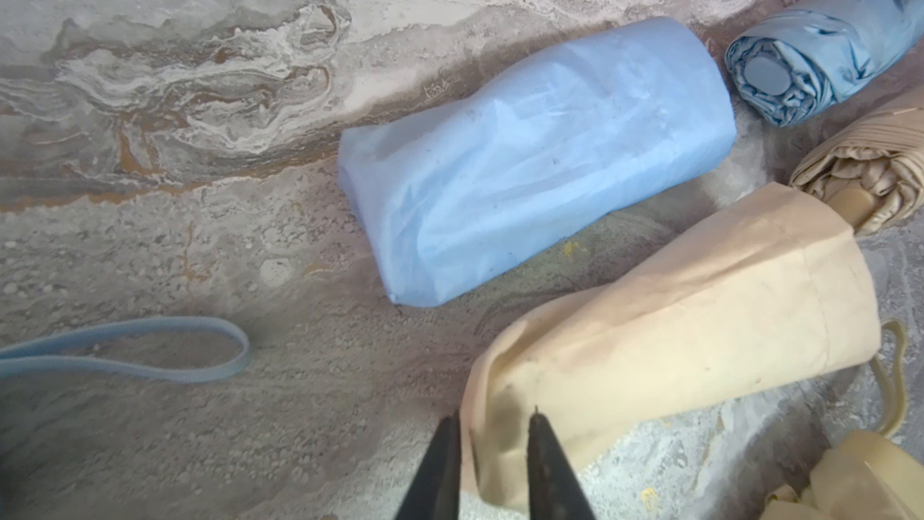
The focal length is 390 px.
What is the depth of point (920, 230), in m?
0.23
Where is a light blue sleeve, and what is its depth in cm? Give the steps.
Position in the image: (604, 118)
Opposite edges: (505, 70), (574, 231)
Apparent span = sqrt((574 - 505)^2 + (231 - 70)^2) = 175 px
True span ≈ 6.0 cm
Distance from the camera = focal length * true span / apparent span = 390 * 6.0 / 175 = 13.4 cm
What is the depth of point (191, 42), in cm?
15.2
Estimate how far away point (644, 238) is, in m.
0.18
